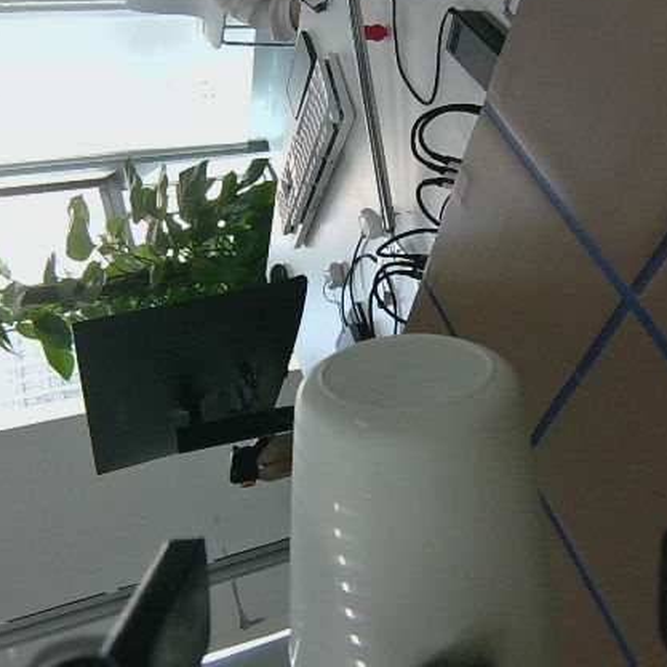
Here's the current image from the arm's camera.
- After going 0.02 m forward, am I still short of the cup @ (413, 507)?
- yes
